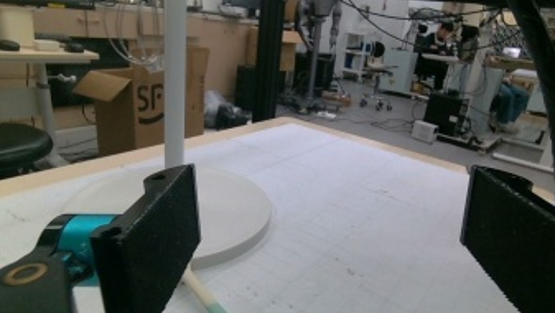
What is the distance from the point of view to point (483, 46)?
3198 millimetres

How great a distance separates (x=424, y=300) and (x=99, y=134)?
1910 millimetres

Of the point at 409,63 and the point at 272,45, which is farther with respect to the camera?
the point at 409,63

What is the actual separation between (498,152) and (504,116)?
447 mm

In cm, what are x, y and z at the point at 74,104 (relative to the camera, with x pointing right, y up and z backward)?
(-137.4, 35.1, -250.6)

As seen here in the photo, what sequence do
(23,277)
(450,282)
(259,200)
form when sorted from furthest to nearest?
(259,200) > (450,282) > (23,277)

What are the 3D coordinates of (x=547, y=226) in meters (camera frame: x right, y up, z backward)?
(0.052, -0.013, -0.065)

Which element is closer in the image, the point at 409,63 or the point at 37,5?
the point at 37,5

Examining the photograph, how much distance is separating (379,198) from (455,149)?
9.347ft

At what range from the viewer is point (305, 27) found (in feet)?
11.77

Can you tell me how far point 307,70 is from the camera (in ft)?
12.03

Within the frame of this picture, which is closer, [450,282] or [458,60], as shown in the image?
[450,282]

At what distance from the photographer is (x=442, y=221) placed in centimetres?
42.4

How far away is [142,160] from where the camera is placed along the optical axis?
523 millimetres

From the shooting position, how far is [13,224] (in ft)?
1.14

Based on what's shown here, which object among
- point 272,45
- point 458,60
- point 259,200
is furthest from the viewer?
point 458,60

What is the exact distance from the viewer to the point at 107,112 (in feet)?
5.89

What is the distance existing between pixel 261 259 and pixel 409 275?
0.14m

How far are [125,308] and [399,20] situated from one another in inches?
176.59

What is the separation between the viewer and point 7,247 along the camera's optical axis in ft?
1.03

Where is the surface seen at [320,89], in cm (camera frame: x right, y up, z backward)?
(45.4, 69.9, -376.8)

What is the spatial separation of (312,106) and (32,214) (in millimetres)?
3306

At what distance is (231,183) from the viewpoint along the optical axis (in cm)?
44.6
